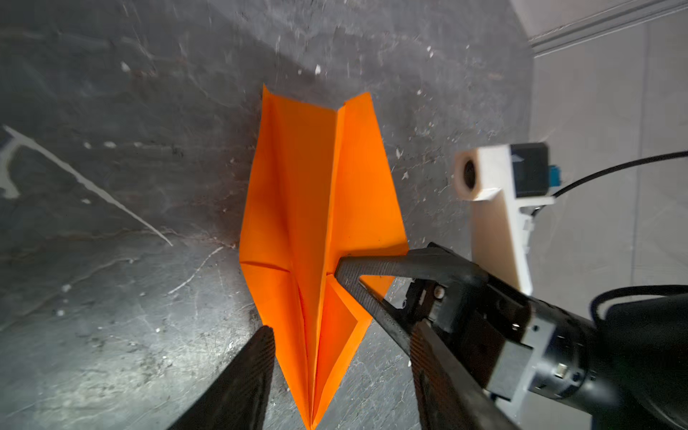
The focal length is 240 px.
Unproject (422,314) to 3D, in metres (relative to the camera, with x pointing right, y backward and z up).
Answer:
(0.051, -0.153, -0.066)

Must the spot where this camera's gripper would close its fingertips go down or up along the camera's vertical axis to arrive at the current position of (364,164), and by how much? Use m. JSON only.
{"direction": "up", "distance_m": 0.073}

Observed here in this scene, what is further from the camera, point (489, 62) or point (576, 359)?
point (489, 62)

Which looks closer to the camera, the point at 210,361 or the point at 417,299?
the point at 210,361

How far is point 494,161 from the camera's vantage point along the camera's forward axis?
14.2 cm

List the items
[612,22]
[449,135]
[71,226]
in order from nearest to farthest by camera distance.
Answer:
[71,226] → [449,135] → [612,22]

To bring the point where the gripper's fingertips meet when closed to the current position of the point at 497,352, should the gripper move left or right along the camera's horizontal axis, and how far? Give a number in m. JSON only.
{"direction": "right", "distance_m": 0.077}

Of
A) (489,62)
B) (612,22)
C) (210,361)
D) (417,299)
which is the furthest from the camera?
(612,22)

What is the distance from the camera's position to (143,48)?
0.376ft

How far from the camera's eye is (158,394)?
125 millimetres

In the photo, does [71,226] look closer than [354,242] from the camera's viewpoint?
Yes

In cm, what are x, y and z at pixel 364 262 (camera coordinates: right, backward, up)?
(1.4, -15.4, -3.5)

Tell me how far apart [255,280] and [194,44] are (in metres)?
0.125

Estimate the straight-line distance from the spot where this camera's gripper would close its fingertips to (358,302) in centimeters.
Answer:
6.6

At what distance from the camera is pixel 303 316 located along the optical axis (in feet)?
0.486

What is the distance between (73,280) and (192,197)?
0.056m

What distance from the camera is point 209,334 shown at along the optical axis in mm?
139

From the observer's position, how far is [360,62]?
0.680 ft

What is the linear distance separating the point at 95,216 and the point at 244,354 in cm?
9.5

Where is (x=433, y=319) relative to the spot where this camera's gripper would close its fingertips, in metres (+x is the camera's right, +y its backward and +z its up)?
(0.055, -0.051, -0.015)

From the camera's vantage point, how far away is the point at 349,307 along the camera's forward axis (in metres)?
0.154

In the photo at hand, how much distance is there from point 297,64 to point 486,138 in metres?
0.363

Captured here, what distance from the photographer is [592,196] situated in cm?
54.4

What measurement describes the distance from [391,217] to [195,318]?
0.416 ft

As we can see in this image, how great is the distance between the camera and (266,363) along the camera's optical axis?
0.082 metres

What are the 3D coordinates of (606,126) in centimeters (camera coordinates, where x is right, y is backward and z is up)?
(58.4, -53.1, 16.0)

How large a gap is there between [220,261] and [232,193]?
3.8 cm
